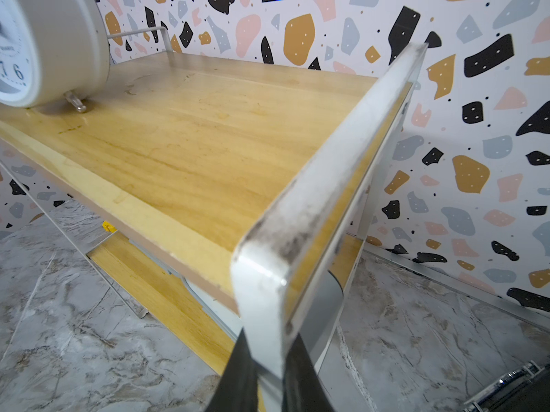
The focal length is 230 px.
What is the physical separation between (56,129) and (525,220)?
1.780ft

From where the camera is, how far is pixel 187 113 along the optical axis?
0.490 ft

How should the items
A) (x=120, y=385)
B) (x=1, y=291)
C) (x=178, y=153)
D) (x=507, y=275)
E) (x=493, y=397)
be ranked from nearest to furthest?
(x=178, y=153) → (x=493, y=397) → (x=120, y=385) → (x=507, y=275) → (x=1, y=291)

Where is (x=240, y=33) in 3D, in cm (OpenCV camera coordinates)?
(-6.2, -28.7, 40.9)

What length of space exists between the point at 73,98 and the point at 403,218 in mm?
488

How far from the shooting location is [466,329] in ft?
1.21

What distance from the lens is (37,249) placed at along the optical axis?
501 mm

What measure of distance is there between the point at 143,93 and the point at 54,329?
1.435 feet

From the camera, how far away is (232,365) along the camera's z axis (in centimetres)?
7.2

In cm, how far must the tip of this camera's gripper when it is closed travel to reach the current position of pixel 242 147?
8.3

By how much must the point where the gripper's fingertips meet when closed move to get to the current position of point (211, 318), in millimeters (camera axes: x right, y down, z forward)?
(-61, 53, 132)

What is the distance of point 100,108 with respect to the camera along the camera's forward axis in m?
0.16

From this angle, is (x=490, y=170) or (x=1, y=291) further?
(x=1, y=291)

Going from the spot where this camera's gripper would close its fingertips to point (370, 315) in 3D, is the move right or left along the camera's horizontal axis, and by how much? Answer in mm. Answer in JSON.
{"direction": "right", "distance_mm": 158}

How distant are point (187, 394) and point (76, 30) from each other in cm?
38.7

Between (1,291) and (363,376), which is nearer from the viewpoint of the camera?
(363,376)

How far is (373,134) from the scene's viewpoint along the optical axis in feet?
0.26

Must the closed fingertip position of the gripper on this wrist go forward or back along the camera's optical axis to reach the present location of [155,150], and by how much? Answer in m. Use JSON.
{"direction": "forward", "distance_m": 0.024}

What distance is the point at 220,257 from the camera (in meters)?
0.07

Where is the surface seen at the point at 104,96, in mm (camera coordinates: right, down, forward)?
(-132, -79, 175)

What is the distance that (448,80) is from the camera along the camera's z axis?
0.992 ft

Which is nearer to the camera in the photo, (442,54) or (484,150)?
(442,54)

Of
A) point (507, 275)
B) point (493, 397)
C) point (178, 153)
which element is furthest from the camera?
point (507, 275)

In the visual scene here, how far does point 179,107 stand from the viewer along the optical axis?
0.16m

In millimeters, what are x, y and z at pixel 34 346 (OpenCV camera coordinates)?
(-388, 212, 363)

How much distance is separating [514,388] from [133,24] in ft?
2.93

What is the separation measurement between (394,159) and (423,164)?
4.3cm
